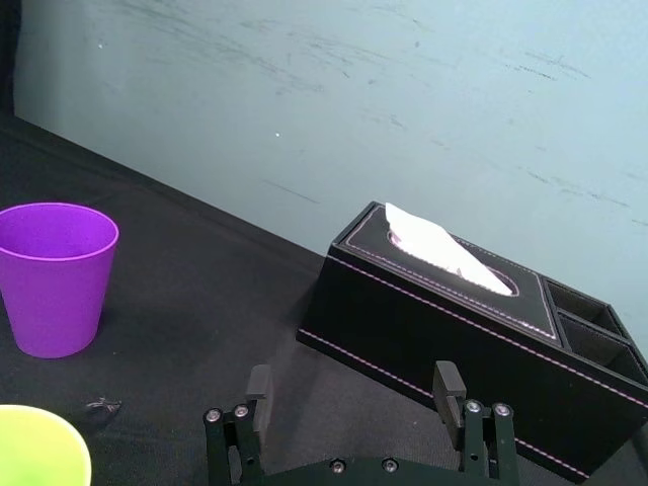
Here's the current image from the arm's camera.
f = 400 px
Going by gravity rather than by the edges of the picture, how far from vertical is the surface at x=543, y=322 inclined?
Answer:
about 89 degrees
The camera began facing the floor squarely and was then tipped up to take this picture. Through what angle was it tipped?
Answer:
about 63 degrees
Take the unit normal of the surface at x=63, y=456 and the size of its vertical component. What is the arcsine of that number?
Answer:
about 14 degrees
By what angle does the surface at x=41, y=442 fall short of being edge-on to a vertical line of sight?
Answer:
about 10 degrees
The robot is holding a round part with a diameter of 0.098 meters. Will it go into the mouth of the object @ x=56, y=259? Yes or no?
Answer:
no
